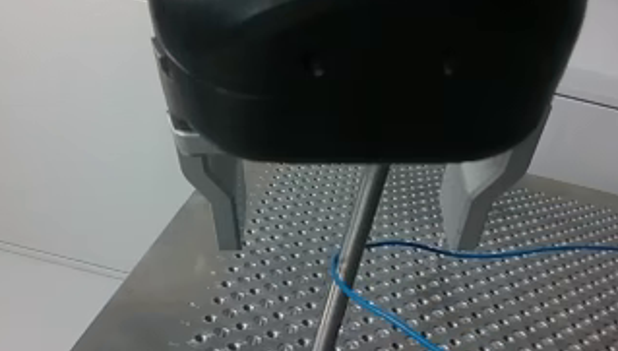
which one is more distant the upright post at pixel x=338, y=295 or the point at x=285, y=227
the point at x=285, y=227
I need the actual distance from the upright post at pixel x=338, y=295 to the point at x=194, y=204, not the on-screen one. [cm]
22.2 cm
What's the depth of the point at x=328, y=198 in this frame (cm)?
55.9 cm
What depth would a depth sensor at the camera report for the point at x=615, y=346 (cm)?
43.1 cm
Who's farther from the camera here, the point at x=2, y=247 or the point at x=611, y=130?
the point at x=2, y=247
